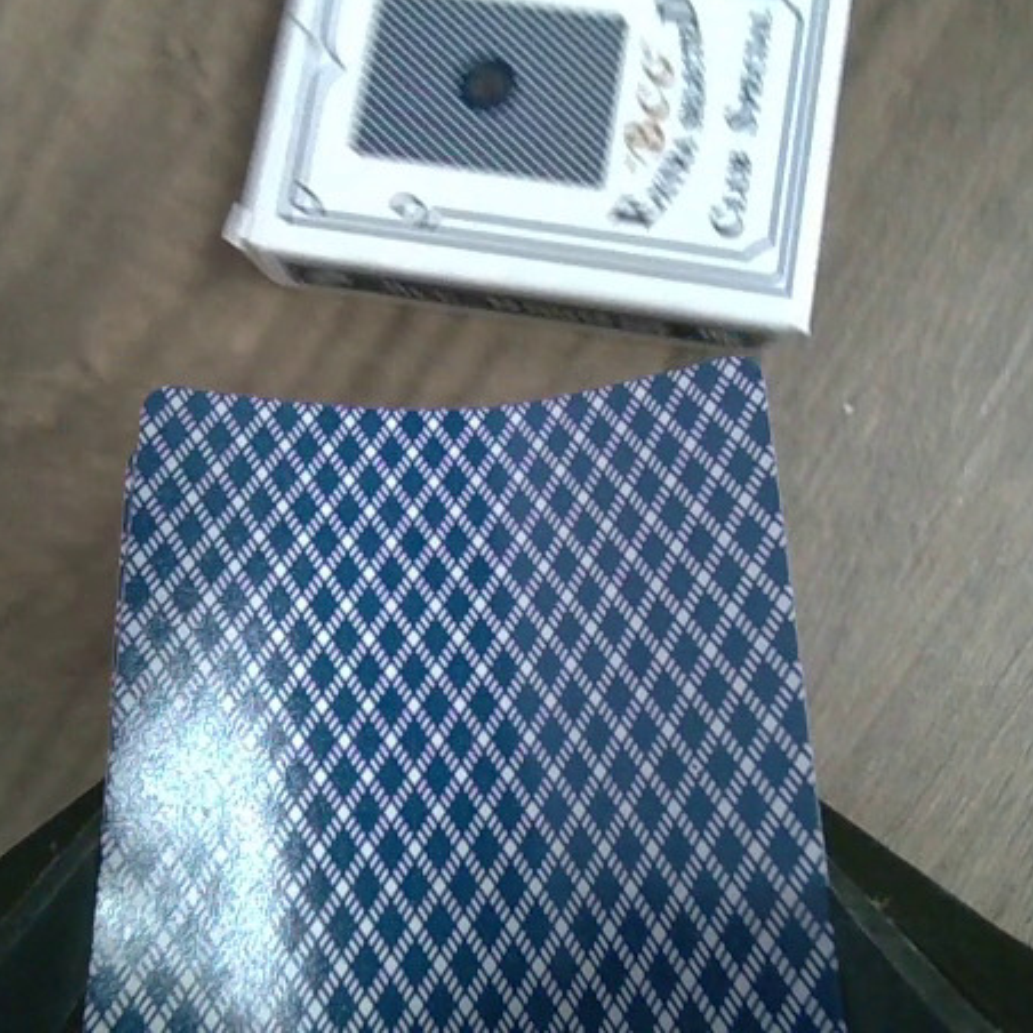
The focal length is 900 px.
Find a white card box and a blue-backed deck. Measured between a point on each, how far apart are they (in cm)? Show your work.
White card box: at (547, 131), depth ≈ 14.0 cm
Blue-backed deck: at (455, 714), depth ≈ 7.4 cm
Offset in the image plane ≈ 7.6 cm
Depth offset = 14.0 − 7.4 = 6.6 cm
Distance = √(offset in the image plane² + depth offset²) = √(7.6² + 6.6²) = 10.1 cm
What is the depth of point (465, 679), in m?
0.074
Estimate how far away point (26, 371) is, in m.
0.160
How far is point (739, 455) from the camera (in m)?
0.078
